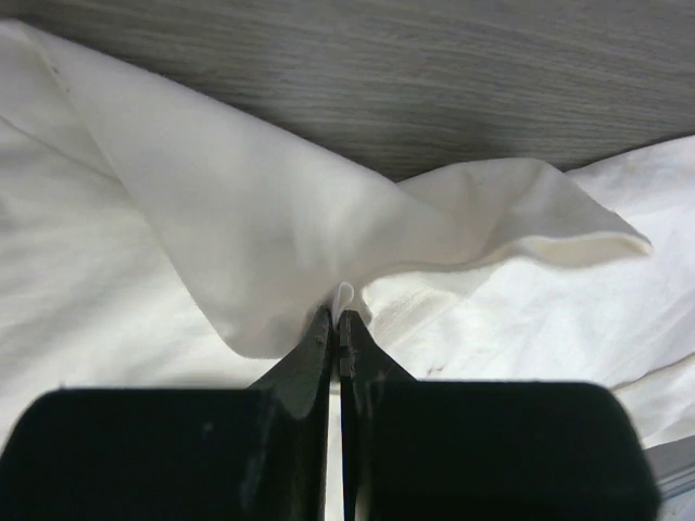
Out of the point at (402, 227) and the point at (373, 27), which is closer in?
The point at (373, 27).

Is the camera closer to the point at (304, 159) than to the point at (391, 485)?
Nope.

At what distance from the camera does the point at (359, 300) appear? In m, please.
0.170 metres.

